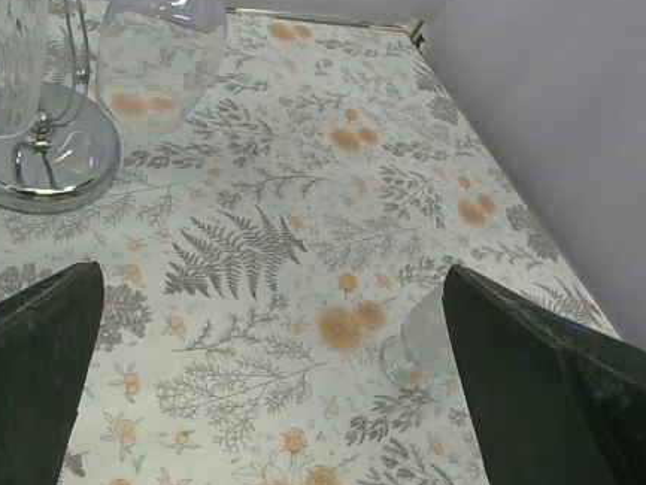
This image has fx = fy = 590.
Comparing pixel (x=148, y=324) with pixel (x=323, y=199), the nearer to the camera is pixel (x=148, y=324).
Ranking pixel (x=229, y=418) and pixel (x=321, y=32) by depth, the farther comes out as pixel (x=321, y=32).
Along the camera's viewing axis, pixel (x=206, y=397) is 45 cm out.
